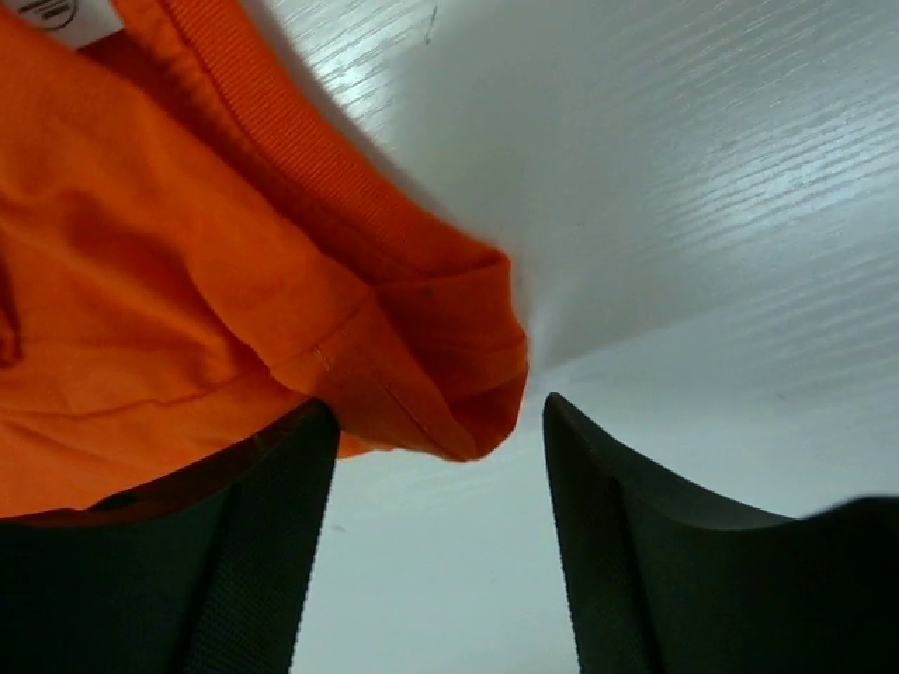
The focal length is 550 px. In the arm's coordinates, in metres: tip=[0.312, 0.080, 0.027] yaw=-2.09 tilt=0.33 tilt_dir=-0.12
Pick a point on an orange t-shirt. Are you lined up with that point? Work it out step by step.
Orange t-shirt: pixel (214, 267)
Where the gripper would land: (440, 403)
Gap right in the image ≈ -0.056 m
Gap up in the image ≈ 0.037 m
Image right, in the arm's axes = (cos(yaw), sin(yaw)) = (cos(-2.09), sin(-2.09)) = (-0.496, -0.868)
Image up, in the arm's axes = (-sin(yaw), cos(yaw)) = (0.868, -0.496)
Move = gap right · image right + gap up · image up = -0.056 · (-0.496, -0.868) + 0.037 · (0.868, -0.496) = (0.060, 0.030) m
Goal = tip + move = (0.312, 0.080) + (0.060, 0.030) = (0.372, 0.110) m
Distance to move = √(0.060² + 0.030²) = 0.067 m
Lined up (within 0.02 m)? 0.067 ≥ 0.02, so no
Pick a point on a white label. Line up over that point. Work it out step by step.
White label: pixel (76, 21)
Where the gripper would land: (440, 403)
Gap right in the image ≈ -0.079 m
Gap up in the image ≈ 0.090 m
Image right, in the arm's axes = (cos(yaw), sin(yaw)) = (cos(-2.09), sin(-2.09)) = (-0.496, -0.868)
Image up, in the arm's axes = (-sin(yaw), cos(yaw)) = (0.868, -0.496)
Move = gap right · image right + gap up · image up = -0.079 · (-0.496, -0.868) + 0.090 · (0.868, -0.496) = (0.117, 0.024) m
Goal = tip + move = (0.312, 0.080) + (0.117, 0.024) = (0.429, 0.104) m
Distance to move = √(0.117² + 0.024²) = 0.119 m
Lined up to begin with (within 0.02 m)? 0.119 ≥ 0.02, so no
